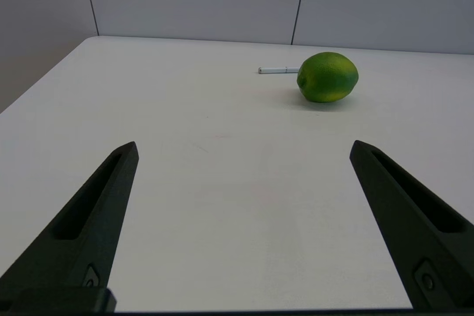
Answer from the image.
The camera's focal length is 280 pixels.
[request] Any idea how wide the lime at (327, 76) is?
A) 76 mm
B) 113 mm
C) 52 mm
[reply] A
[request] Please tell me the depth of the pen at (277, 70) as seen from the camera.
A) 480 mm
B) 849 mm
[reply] A
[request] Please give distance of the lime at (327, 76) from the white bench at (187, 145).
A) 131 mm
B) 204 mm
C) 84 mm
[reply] B
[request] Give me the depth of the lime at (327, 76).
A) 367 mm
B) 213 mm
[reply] A
